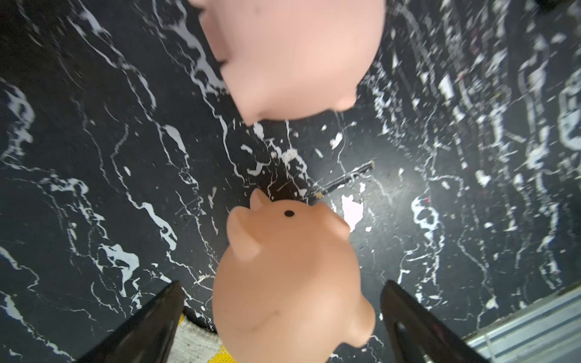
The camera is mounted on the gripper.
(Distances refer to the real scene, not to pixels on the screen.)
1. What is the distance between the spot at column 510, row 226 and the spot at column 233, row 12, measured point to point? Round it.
34 centimetres
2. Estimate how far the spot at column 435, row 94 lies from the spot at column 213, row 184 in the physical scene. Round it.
23 centimetres
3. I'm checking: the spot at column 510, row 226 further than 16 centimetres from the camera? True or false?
true
